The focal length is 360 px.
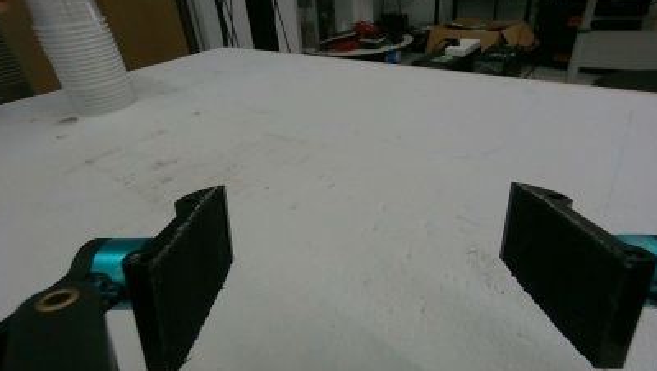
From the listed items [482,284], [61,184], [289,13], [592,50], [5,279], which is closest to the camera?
[482,284]

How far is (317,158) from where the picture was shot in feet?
0.92

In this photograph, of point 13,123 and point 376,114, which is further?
point 13,123

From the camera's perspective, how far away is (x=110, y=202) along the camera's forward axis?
0.816 ft

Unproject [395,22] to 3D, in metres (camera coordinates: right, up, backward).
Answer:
(0.525, 1.290, -2.818)

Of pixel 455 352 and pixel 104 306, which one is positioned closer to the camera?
pixel 104 306

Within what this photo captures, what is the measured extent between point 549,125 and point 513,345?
220 millimetres

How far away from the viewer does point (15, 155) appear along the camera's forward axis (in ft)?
1.09

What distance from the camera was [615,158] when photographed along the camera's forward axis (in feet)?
0.80

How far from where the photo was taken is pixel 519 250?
9.4 cm

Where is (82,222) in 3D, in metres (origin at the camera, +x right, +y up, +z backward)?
(-0.160, -0.024, -0.231)

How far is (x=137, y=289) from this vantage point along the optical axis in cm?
6.3

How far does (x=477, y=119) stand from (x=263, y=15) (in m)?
1.37

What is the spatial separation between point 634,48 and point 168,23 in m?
2.10

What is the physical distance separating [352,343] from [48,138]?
38.5cm

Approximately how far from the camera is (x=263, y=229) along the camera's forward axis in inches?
8.28

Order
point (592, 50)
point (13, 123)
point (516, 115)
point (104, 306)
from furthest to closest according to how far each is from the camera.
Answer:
point (592, 50), point (13, 123), point (516, 115), point (104, 306)

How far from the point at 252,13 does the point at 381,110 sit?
1326 mm

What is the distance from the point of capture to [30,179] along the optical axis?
0.951ft

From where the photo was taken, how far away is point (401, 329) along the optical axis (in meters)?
0.15

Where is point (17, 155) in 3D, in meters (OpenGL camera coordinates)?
(-0.292, 0.029, -0.332)

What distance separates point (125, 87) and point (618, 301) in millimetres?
485

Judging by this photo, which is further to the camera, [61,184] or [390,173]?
[61,184]
